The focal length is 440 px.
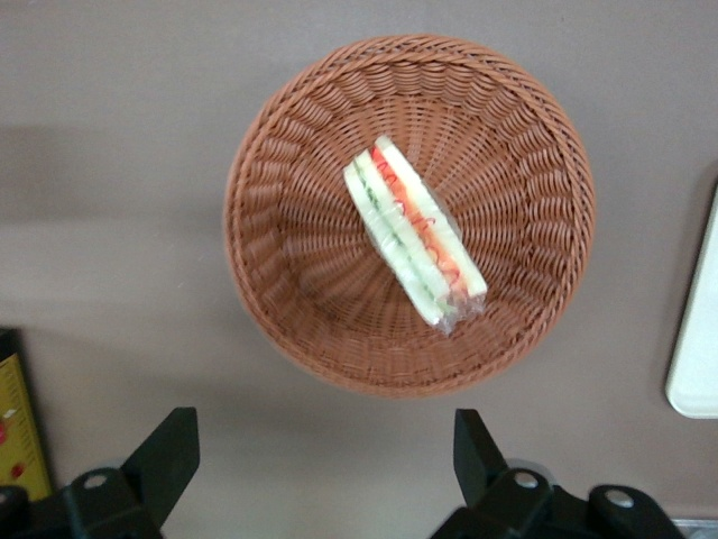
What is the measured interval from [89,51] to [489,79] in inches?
12.69

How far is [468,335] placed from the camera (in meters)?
0.405

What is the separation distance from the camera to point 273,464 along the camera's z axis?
489 millimetres

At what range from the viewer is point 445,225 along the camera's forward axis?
29.9cm

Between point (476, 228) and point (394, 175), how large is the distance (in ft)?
0.327

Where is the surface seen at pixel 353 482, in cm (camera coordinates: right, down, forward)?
(-0.9, 23.6, 49.5)

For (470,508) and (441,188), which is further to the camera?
(441,188)

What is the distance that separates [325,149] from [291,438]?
0.309 metres

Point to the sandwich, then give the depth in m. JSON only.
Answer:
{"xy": [413, 230], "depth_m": 0.303}

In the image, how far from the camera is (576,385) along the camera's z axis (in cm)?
45.0

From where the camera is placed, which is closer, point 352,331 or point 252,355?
point 352,331

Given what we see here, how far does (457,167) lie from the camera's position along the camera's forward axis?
36.4 centimetres

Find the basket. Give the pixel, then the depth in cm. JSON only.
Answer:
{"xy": [281, 168], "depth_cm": 36.2}

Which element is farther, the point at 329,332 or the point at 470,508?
the point at 329,332

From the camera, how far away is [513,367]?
1.457 feet

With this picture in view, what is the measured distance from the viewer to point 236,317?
1.415 feet

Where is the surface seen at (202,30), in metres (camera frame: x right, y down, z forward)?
(-0.129, -0.198, 0.350)

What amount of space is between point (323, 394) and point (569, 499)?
37.2 centimetres

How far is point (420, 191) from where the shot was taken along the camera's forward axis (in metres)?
0.312
